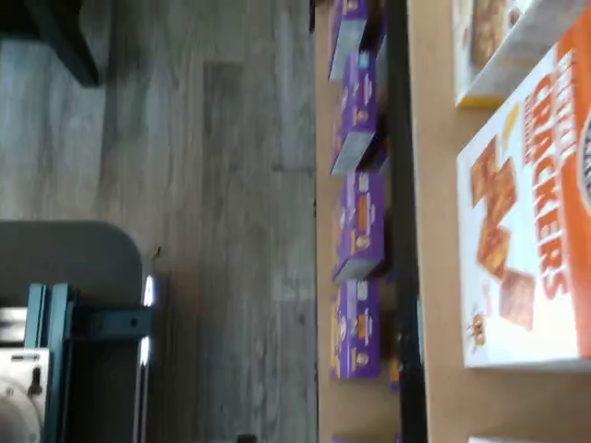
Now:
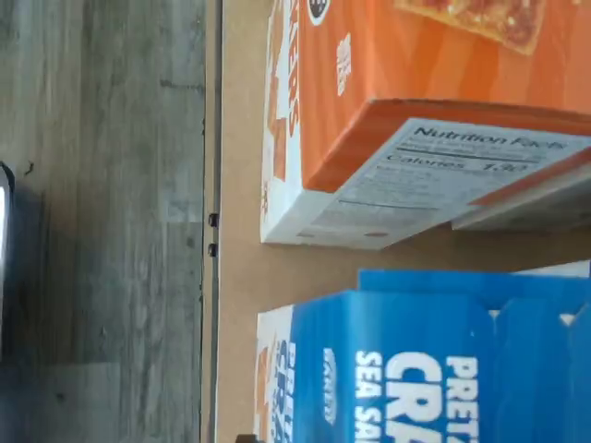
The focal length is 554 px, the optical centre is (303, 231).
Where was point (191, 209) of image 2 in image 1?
[302, 287]
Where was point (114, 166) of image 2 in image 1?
[231, 248]
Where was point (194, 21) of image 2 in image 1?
[302, 109]
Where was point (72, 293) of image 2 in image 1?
[194, 370]
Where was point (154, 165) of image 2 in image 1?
[268, 246]
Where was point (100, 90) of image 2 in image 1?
[219, 178]
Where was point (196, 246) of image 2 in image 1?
[307, 324]
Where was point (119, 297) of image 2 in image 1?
[237, 375]
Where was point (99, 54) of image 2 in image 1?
[218, 146]
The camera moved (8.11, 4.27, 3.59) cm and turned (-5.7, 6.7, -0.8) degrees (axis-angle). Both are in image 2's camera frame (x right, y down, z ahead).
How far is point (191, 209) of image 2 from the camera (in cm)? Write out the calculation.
In image 1: (302, 287)
Lens distortion: small
With the camera's turn undone = (302, 287) rotated by (5.7, -6.7, 0.8) degrees = (237, 231)
Disparity in x = 237 − 191 = 46 px
Pixels from centre = 237 − 303 = -66 px
Depth = (focal length × move right − pixels from centre × move ahead) ÷ disparity = (554 × 8.11 − (-66) × 3.59) ÷ 46 = (4492.94 − (-236.94)) ÷ 46 = 4729.88 ÷ 46 = 102.8 cm
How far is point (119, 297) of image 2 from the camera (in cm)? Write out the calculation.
In image 1: (237, 375)
Lens distortion: small
With the camera's turn undone = (237, 375) rotated by (5.7, -6.7, 0.8) degrees = (170, 318)
Disparity in x = 170 − 119 = 51 px
Pixels from centre = 170 − 303 = -133 px
Depth = (focal length × move right − pixels from centre × move ahead) ÷ disparity = (554 × 8.11 − (-133) × 3.59) ÷ 51 = (4492.94 − (-477.47)) ÷ 51 = 4970.41 ÷ 51 = 97.5 cm
